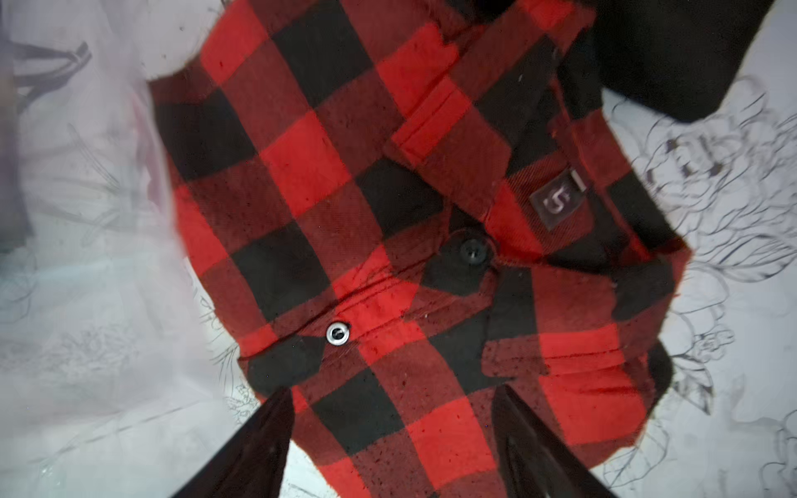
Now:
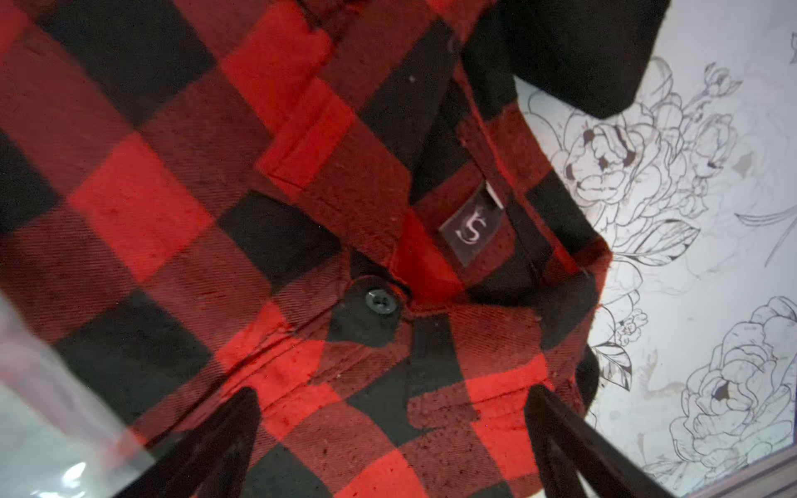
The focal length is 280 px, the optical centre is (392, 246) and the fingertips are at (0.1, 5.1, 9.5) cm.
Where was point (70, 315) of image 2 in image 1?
[251, 230]
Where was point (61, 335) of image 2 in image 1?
[243, 242]
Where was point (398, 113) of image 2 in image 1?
[505, 103]
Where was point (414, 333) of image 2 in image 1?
[498, 281]
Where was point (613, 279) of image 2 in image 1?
[693, 287]
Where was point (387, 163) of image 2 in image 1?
[491, 141]
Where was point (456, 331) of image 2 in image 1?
[536, 284]
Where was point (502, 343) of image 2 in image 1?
[578, 303]
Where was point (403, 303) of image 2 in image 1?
[492, 253]
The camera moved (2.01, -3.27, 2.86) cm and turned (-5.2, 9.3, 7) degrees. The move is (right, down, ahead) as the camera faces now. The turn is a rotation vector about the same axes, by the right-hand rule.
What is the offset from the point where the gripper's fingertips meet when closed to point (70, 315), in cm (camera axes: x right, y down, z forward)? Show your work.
Same point in image 1: (251, 230)
Lens distortion: small
Corrected for the turn = (251, 230) rotated by (5.2, -9.3, -7) degrees = (184, 224)
Disparity in x = 184 - 70 = 114 px
Pixels from centre = 184 - 392 = -208 px
Depth = (focal length * move right - pixels from centre * move ahead) / disparity = (280 * 2.01 - (-208) * 2.86) / 114 = (562.8 - (-594.88)) / 114 = 1157.68 / 114 = 10.2 cm
Right of the camera = (x - centre x) * depth / focal length = (70 - 392) * 10.2 / 280 = -11.7 cm
Down from the camera = (y - centre y) * depth / focal length = (315 - 246) * 10.2 / 280 = 2.5 cm
From the fingertips = (right, down, depth) - fingertips = (-11.7, 2.5, 10.2) - (0.1, 5.1, 9.5) = (-11.8, -2.6, 0.7) cm
Between the fingers? no
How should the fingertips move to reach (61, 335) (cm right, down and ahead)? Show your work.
Same point in image 1: (243, 242)
Lens distortion: small
Corrected for the turn = (243, 242) rotated by (5.2, -9.3, -7) degrees = (177, 238)
Disparity in x = 177 - 61 = 116 px
Pixels from centre = 177 - 392 = -215 px
Depth = (focal length * move right - pixels from centre * move ahead) / disparity = (280 * 2.01 - (-215) * 2.86) / 116 = (562.8 - (-614.9)) / 116 = 1177.7 / 116 = 10.2 cm
Right of the camera ~ -12.1 cm
Down from the camera ~ 3.0 cm
From the fingertips = (right, down, depth) - fingertips = (-12.1, 3.0, 10.2) - (0.1, 5.1, 9.5) = (-12.2, -2.1, 0.7) cm
Between the fingers? no
